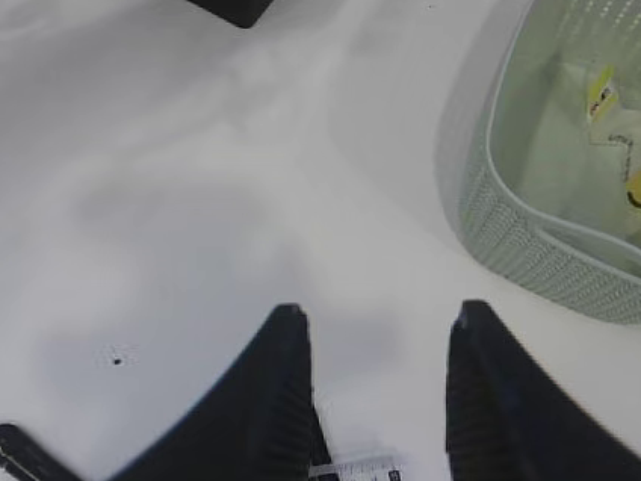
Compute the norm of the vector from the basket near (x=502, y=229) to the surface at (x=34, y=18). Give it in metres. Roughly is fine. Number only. 0.31
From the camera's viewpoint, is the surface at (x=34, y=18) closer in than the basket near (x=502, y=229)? No
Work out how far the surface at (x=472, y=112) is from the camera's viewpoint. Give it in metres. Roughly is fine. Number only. 0.47
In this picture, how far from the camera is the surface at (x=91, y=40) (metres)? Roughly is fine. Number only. 0.45
